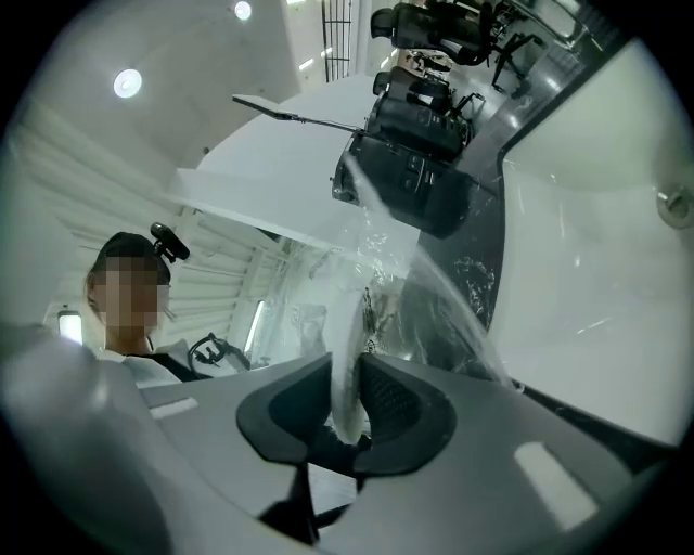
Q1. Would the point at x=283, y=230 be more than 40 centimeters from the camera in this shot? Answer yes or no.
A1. yes

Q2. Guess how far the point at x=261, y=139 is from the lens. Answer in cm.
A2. I'd estimate 161.5 centimeters.

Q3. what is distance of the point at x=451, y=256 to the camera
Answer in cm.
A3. I'd say 24.8 centimeters.

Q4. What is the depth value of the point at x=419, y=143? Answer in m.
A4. I'd say 1.158 meters.

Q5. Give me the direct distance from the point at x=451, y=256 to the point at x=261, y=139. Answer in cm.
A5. About 255.7 centimeters apart.

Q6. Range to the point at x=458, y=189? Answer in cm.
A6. Roughly 27.8 centimeters.

